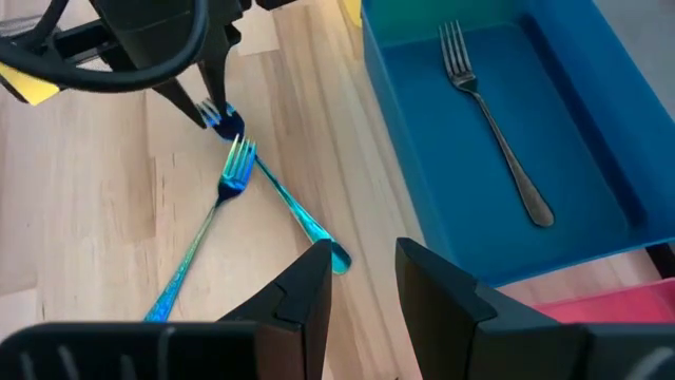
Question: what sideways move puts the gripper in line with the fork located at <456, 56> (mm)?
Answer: It's 106 mm to the right.

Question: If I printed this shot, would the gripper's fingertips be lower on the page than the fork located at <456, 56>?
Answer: Yes.

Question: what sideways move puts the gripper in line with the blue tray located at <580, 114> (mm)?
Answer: It's 208 mm to the right.

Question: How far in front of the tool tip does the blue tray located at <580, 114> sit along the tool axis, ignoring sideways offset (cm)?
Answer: Close to 21.3 cm.

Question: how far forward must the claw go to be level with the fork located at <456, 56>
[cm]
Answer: 26.2 cm in the pointing direction.

